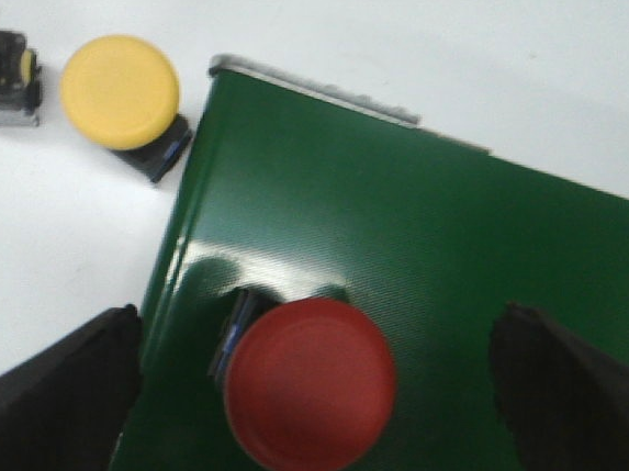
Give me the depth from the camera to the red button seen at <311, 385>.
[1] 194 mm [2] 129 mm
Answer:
2
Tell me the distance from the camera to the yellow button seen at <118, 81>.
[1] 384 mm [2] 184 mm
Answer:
2
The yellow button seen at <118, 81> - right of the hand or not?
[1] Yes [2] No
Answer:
2
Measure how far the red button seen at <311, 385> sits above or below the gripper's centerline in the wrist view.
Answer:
10 mm down
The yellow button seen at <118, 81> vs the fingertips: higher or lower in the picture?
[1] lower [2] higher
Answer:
2
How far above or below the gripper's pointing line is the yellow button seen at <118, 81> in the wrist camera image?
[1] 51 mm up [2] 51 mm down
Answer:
1
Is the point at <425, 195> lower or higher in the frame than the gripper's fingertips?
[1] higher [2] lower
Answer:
1
